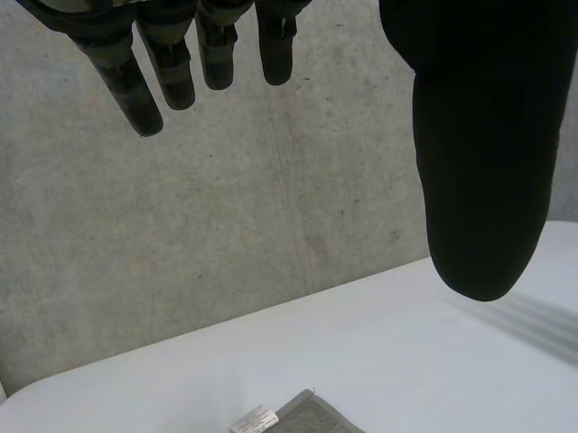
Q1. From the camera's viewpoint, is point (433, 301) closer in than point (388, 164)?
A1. yep

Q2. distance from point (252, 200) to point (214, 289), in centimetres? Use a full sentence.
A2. The direct distance between point (252, 200) and point (214, 289) works out to 18.6 cm.

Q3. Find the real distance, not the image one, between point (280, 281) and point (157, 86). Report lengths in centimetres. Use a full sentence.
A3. The distance separating point (280, 281) and point (157, 86) is roughly 43.0 cm.

